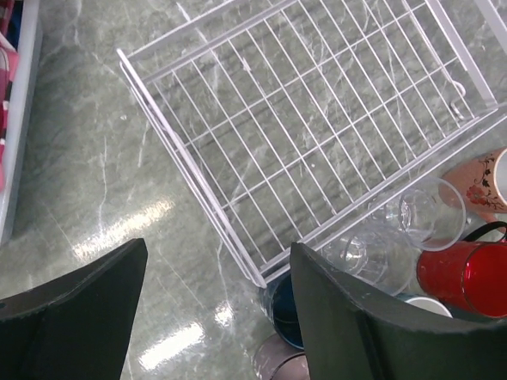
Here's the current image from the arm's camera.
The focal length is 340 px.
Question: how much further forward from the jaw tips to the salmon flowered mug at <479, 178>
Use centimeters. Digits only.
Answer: 21.0

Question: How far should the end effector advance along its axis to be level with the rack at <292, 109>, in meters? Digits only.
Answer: 0.316

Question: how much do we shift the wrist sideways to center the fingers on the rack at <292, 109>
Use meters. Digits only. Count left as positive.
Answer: -0.086

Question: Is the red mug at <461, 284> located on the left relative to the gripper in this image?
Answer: no

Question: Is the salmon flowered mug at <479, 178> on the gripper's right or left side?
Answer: right

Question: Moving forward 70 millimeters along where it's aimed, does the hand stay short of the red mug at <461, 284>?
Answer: yes

